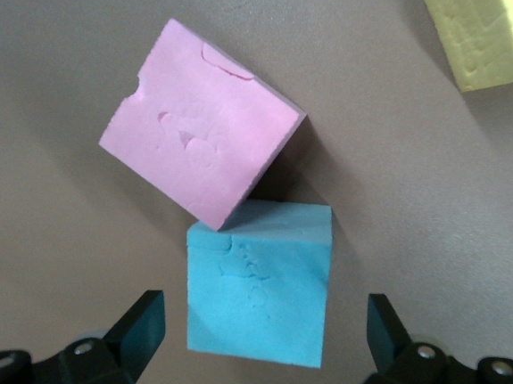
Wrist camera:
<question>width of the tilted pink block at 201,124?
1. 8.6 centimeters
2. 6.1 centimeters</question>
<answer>2. 6.1 centimeters</answer>
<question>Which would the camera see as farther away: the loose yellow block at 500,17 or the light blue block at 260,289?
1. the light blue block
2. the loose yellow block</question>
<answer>1. the light blue block</answer>
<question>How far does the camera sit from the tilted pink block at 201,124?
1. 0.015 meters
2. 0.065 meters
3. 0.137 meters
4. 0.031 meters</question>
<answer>3. 0.137 meters</answer>
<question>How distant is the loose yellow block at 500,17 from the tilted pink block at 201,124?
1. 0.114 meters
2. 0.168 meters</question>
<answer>1. 0.114 meters</answer>
